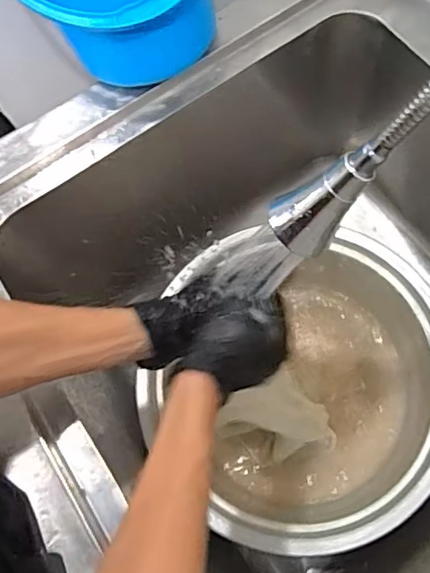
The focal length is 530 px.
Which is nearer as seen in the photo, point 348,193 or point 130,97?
point 348,193

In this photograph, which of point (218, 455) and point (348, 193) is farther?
point (218, 455)

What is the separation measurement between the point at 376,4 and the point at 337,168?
1.162ft

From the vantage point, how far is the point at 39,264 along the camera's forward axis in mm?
622

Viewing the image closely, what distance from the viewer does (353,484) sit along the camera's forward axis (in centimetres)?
72.6

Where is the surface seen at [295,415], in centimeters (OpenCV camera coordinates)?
(11.0, 17.0, 71.5)

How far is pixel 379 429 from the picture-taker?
750mm

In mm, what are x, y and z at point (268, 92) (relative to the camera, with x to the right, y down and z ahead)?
(76, -273, 717)

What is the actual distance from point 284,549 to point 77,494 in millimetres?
251

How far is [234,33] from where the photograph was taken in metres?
0.569

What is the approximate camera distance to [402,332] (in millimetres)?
777

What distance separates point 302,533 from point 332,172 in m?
0.430

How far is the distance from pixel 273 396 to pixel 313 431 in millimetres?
71

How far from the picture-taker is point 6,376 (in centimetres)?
39.7

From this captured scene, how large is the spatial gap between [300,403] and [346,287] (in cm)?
19.9

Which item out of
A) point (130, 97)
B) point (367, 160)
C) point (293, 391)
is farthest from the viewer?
point (293, 391)

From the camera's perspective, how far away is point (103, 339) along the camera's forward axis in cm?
43.2

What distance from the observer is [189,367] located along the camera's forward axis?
1.476ft

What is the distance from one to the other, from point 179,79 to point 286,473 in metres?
0.537

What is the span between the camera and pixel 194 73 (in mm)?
570

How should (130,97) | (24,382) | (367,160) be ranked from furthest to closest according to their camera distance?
(130,97) > (24,382) > (367,160)

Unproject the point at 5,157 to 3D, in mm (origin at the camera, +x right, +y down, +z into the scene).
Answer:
(-213, -135, 561)
